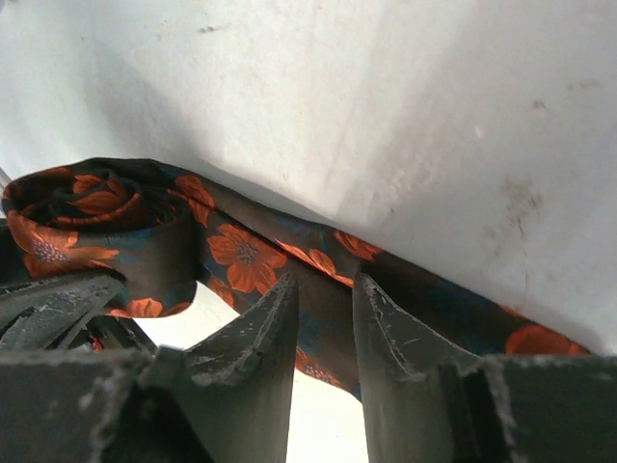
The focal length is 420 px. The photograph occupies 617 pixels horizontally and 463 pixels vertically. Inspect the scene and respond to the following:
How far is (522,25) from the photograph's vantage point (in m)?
0.088

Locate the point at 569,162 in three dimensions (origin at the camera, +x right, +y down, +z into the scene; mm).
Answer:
(60, -16, 92)

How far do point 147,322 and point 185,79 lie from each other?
8.62 inches

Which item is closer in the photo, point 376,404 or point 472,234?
point 376,404

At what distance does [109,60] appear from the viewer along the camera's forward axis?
20.8cm

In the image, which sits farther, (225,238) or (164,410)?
(225,238)

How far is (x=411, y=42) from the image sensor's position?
0.106 m

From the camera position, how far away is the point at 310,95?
0.134 metres

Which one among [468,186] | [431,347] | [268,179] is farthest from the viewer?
[268,179]

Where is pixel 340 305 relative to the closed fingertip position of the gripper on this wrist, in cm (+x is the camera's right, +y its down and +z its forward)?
(0.6, 0.9, 0.2)

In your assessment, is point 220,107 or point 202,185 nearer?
point 220,107

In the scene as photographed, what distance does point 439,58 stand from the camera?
0.102 metres

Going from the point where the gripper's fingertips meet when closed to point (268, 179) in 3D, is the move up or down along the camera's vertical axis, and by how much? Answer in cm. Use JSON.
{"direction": "up", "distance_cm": 3.8}

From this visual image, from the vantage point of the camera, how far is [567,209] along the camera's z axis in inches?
3.78

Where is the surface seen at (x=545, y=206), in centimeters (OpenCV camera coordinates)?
(5.8, -0.6, 9.9)

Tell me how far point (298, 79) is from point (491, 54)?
62mm

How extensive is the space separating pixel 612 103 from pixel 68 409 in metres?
0.104

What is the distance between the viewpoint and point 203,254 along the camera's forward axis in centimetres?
19.8

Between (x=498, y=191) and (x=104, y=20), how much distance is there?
0.629 ft

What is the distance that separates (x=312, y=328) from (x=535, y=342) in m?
0.079

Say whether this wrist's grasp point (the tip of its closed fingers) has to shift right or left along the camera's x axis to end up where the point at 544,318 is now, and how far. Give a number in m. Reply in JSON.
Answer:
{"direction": "right", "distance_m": 0.059}

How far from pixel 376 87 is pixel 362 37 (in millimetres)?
14

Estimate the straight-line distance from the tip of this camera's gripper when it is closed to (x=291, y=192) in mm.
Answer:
36

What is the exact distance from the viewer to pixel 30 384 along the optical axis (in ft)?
0.113

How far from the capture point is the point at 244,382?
2.39 inches

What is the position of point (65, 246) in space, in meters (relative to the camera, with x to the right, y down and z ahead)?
(-0.098, 0.006, 0.170)

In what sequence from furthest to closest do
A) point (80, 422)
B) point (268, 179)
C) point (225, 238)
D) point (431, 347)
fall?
point (225, 238)
point (268, 179)
point (431, 347)
point (80, 422)
